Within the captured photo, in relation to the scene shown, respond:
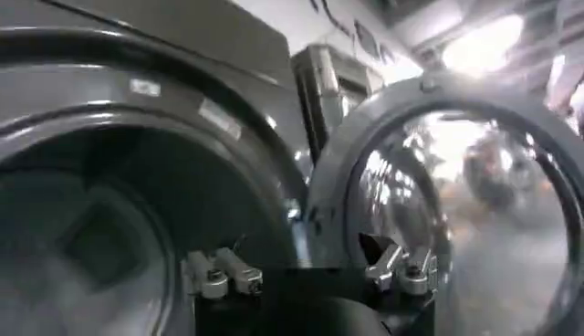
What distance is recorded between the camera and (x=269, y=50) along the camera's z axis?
0.580 m

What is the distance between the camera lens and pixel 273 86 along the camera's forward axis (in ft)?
1.832

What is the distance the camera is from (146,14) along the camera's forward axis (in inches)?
15.75

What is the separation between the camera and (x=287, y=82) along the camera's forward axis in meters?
0.590
